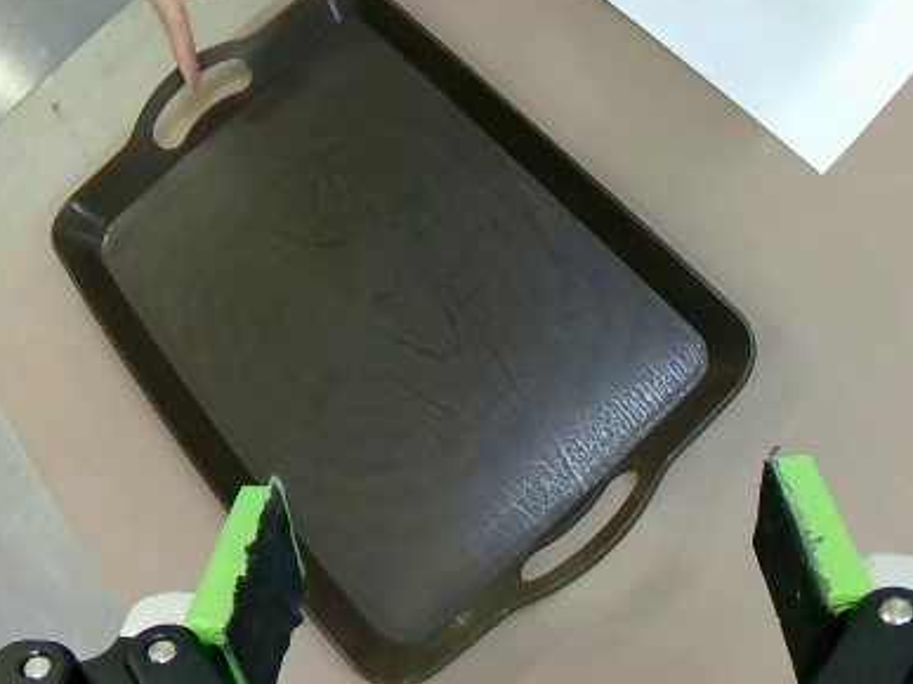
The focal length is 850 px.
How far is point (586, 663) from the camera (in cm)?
42.8
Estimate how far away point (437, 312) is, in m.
0.51
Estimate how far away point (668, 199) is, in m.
0.52
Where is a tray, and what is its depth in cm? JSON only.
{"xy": [371, 296], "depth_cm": 52.0}
